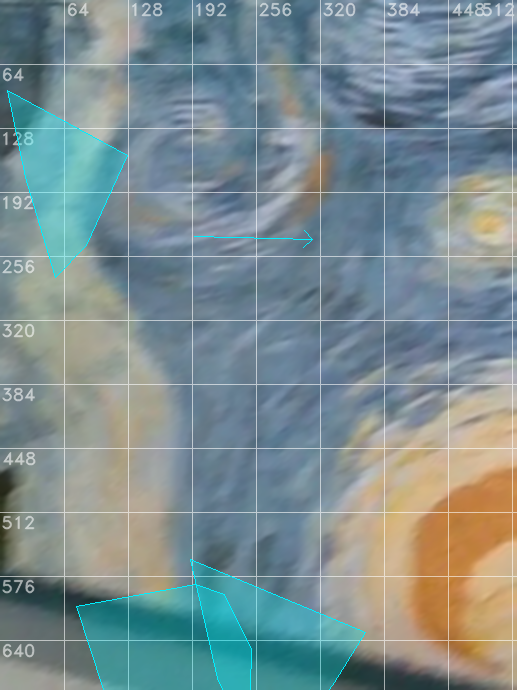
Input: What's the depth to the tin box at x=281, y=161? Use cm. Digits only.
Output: 11.4
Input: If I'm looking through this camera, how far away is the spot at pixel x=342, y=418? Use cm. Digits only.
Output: 9.9
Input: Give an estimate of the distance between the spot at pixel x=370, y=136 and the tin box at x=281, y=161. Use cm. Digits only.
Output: 1.1
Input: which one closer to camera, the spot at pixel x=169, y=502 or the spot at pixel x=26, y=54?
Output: spot at pixel x=169, y=502
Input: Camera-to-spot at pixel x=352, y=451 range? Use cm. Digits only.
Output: 9.7
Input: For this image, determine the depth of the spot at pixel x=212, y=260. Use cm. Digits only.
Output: 10.9
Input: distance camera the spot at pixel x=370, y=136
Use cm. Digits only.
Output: 11.4
